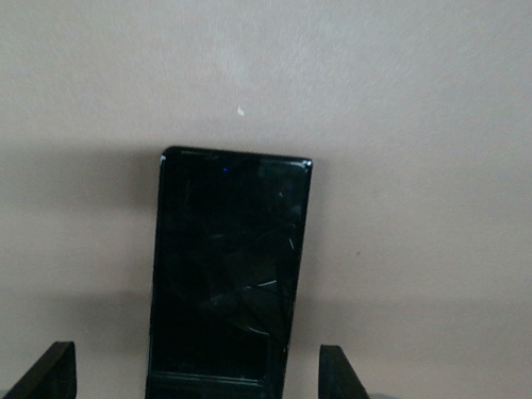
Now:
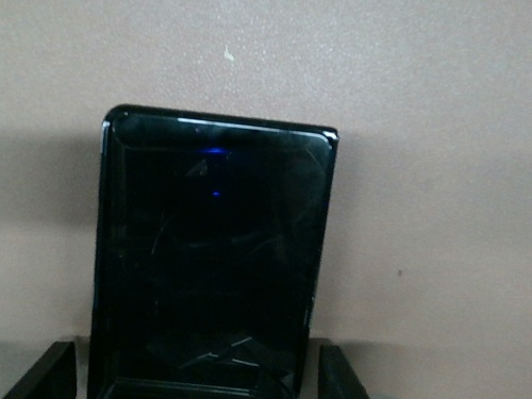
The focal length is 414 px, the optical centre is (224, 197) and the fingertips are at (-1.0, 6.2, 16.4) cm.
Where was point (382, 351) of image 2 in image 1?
[347, 309]
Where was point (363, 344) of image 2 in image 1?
[333, 303]
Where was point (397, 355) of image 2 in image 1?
[359, 312]
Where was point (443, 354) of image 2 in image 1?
[390, 310]
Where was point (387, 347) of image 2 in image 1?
[351, 306]
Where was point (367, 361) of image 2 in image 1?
[337, 315]
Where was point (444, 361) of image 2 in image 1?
[391, 315]
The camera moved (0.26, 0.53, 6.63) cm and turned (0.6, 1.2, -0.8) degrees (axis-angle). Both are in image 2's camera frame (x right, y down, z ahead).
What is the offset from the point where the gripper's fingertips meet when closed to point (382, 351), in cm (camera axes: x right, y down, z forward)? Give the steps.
Same point in image 1: (347, 309)
Lens distortion: small
With the camera's turn undone = (347, 309) rotated by (-0.6, -1.2, 0.8) degrees = (336, 315)
Disparity in x = 336 - 382 = -46 px
Pixels from centre = 336 - 224 = 112 px
Depth = (focal length * move right - pixels from centre * move ahead) / disparity = (414 * 0.26 - 112 * 6.63) / (-46) = (107.64 - 742.56) / (-46) = -634.92 / (-46) = 13.8 cm
Right of the camera = (x - centre x) * depth / focal length = (382 - 224) * 13.8 / 414 = 5.3 cm
Down from the camera = (y - centre y) * depth / focal length = (351 - 197) * 13.8 / 414 = 5.1 cm
From the fingertips = (right, down, depth) - fingertips = (5.3, 5.1, 13.8) - (-1.0, 6.2, 16.4) = (6.3, -1.1, -2.6) cm
Would closing now pinch that exact spot? no
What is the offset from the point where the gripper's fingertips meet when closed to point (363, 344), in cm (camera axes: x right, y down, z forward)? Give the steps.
Same point in image 1: (333, 303)
Lens distortion: small
With the camera's turn undone = (333, 303) rotated by (-0.6, -1.2, 0.8) degrees = (323, 309)
Disparity in x = 323 - 363 = -40 px
Pixels from centre = 323 - 224 = 99 px
Depth = (focal length * move right - pixels from centre * move ahead) / disparity = (414 * 0.26 - 99 * 6.63) / (-40) = (107.64 - 656.37) / (-40) = -548.73 / (-40) = 13.7 cm
Right of the camera = (x - centre x) * depth / focal length = (363 - 224) * 13.7 / 414 = 4.6 cm
Down from the camera = (y - centre y) * depth / focal length = (344 - 197) * 13.7 / 414 = 4.9 cm
From the fingertips = (right, down, depth) - fingertips = (4.6, 4.9, 13.7) - (-1.0, 6.2, 16.4) = (5.6, -1.3, -2.7) cm
Would closing now pinch that exact spot? no
